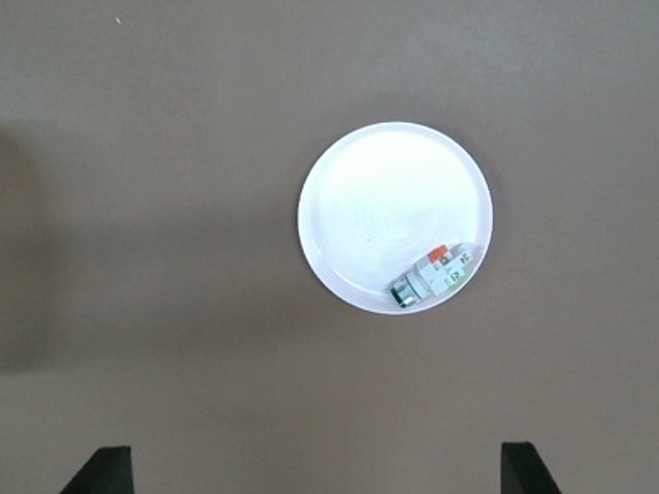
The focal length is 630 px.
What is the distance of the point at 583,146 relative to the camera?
582 millimetres

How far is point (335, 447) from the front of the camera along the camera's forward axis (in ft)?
2.161

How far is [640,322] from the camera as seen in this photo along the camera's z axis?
0.611m

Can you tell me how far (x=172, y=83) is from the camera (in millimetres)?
597

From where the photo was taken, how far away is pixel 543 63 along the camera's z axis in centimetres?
57.0

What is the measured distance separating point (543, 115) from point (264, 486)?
0.475 m

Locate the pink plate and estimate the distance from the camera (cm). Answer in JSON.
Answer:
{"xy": [378, 204], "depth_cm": 60.3}

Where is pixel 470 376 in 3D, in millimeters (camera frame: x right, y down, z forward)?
(144, 132, 634)

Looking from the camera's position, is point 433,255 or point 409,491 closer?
point 433,255

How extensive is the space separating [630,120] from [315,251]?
325 mm

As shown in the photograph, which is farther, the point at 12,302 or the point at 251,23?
the point at 12,302

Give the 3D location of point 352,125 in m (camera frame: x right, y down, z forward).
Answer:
(0.023, -0.117, 0.593)

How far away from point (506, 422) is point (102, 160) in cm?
48.3

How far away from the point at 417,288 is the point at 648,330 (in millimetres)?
242

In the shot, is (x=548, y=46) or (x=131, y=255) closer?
(x=548, y=46)

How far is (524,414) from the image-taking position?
2.093 feet

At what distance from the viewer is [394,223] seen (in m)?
0.606

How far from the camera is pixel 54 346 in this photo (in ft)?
2.155
